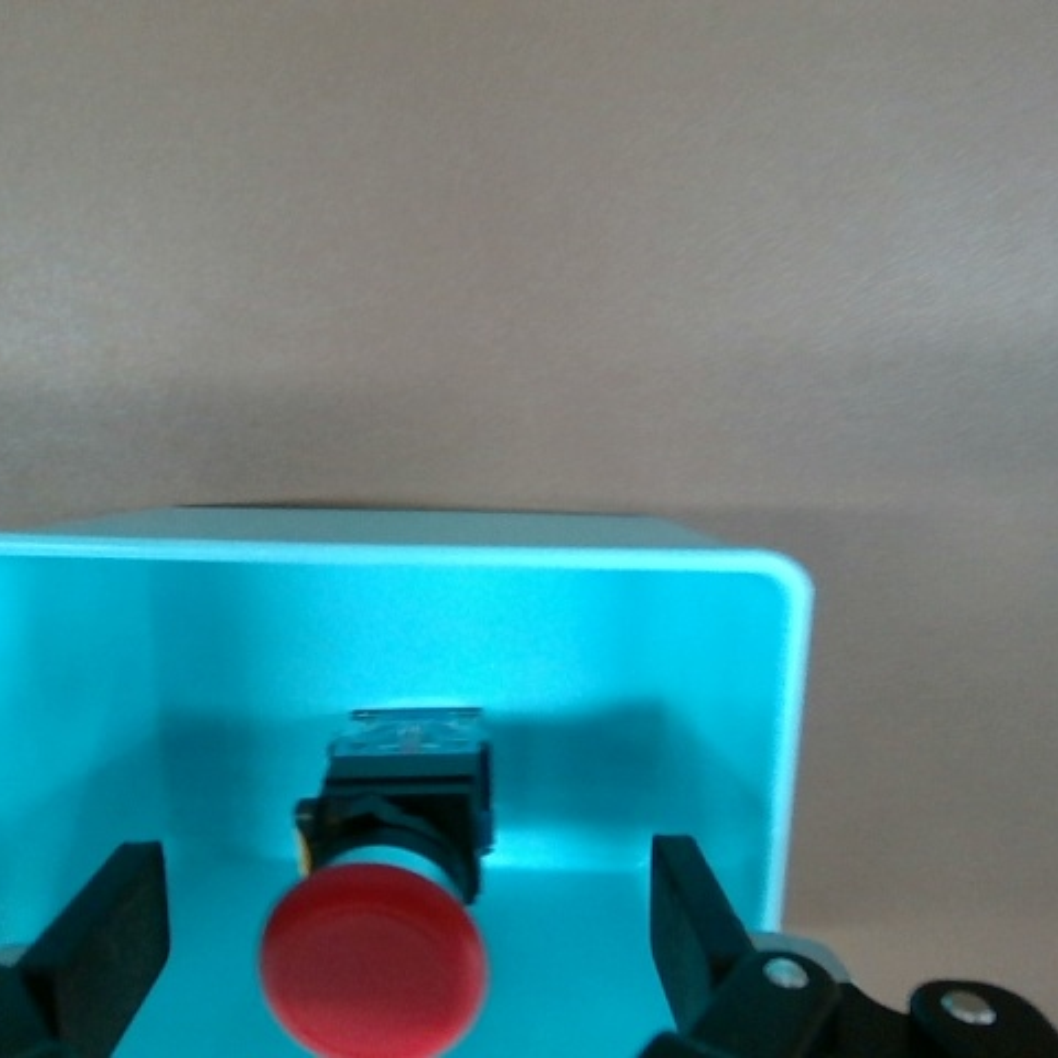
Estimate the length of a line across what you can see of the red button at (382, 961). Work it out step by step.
Real size ≈ 3.7 cm
Opposite edges: (261, 961), (486, 961)
Size in the image = 486 - 261 = 225 px
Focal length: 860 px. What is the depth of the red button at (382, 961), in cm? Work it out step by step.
Depth = focal length · real size / size in the image = 860 · 3.7 / 225 = 14.1 cm
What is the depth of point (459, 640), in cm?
20.9
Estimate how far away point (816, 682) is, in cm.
20.8
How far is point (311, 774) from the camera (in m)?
0.219
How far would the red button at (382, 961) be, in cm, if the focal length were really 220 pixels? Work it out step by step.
Depth = focal length · real size / size in the image = 220 · 3.7 / 225 = 3.6 cm
